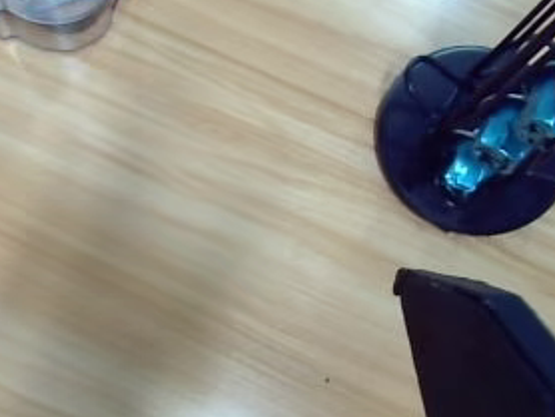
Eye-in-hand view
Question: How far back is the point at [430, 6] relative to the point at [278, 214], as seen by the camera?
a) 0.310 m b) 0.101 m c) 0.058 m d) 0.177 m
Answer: c

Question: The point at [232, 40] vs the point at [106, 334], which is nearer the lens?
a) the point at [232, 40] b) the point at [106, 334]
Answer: b

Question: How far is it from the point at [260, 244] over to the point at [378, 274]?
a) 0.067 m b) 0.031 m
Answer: a

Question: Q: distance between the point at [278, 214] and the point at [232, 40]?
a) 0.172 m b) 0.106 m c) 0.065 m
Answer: b

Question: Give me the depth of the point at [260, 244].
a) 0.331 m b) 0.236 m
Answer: a

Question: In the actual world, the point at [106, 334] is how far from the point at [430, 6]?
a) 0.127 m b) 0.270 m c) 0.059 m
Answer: b

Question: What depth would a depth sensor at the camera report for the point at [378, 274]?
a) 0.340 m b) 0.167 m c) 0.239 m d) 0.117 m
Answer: a

